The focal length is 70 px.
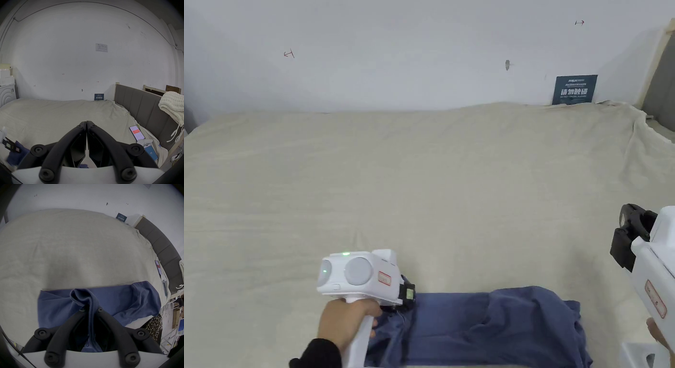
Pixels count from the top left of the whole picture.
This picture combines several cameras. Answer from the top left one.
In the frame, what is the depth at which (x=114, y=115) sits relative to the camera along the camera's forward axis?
2.292 feet

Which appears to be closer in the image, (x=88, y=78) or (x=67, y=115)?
(x=67, y=115)

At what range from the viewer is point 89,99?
1.246 meters

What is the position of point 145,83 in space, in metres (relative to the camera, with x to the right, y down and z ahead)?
(1.331, -0.204, 1.343)

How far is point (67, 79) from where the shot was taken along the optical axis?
112.3cm

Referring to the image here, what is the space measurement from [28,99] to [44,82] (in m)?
0.518

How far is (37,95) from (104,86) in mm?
1349

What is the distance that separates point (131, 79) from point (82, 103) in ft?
3.671

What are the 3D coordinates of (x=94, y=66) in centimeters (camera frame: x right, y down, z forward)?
(5.1, -45.1, 113.6)

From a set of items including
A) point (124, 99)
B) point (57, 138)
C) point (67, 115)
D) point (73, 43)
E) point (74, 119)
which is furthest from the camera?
point (73, 43)

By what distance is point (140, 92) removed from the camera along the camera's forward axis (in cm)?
57.5

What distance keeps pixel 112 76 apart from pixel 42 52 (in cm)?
145.1

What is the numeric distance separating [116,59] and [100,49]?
0.350 meters

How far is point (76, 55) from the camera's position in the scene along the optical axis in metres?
1.052

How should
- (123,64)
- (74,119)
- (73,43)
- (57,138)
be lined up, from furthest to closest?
1. (123,64)
2. (73,43)
3. (74,119)
4. (57,138)

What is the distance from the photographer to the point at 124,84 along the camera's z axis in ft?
4.180

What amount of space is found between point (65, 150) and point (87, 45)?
52.56 inches

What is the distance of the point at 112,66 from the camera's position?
117.2 cm

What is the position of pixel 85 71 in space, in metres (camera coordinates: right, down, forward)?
(-0.104, -0.359, 1.135)

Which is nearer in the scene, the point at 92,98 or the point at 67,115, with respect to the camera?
the point at 67,115

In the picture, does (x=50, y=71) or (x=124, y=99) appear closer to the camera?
(x=124, y=99)

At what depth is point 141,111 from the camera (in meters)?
0.519

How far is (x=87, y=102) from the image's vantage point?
1.078 m
